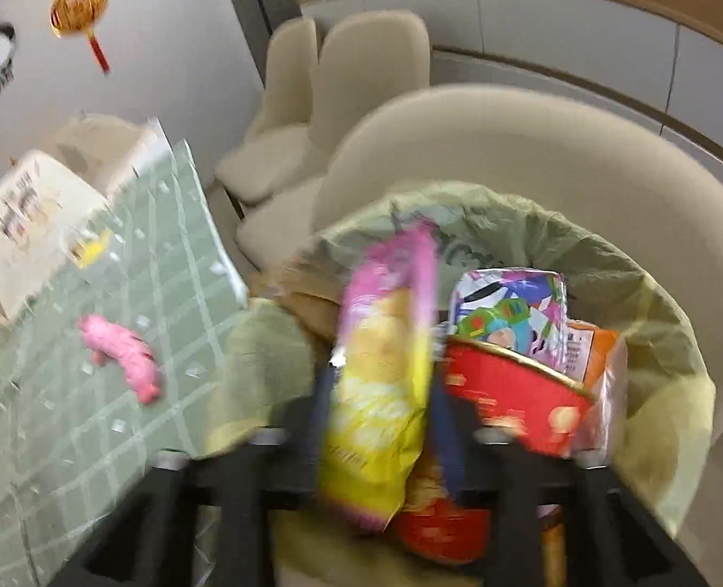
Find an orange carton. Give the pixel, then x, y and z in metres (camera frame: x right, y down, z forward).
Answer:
(594, 354), at (0.113, 0.030, 0.132)

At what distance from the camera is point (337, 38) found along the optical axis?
0.681 m

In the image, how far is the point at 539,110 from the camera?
0.159 meters

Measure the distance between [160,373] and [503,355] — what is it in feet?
0.845

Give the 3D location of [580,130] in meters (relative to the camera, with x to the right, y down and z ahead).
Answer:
(0.126, -0.095, 0.147)

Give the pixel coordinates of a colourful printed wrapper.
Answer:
(513,310)

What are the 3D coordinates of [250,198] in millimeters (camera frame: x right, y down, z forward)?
(-389, -327, 1089)

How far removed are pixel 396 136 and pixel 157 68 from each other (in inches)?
80.76

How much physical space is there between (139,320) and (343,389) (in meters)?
0.279

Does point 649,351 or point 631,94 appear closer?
point 649,351

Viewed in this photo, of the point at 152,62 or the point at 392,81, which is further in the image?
the point at 152,62

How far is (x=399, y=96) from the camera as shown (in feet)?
2.083

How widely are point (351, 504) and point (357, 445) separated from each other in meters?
0.020

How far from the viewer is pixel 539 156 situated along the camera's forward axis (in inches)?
6.49

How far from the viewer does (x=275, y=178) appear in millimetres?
1050

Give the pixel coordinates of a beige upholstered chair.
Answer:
(540, 143)

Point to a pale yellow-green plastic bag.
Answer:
(649, 305)

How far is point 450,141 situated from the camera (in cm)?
19.1

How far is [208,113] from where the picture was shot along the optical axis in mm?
1721

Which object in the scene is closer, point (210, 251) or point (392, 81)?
point (210, 251)

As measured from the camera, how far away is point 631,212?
0.452 feet
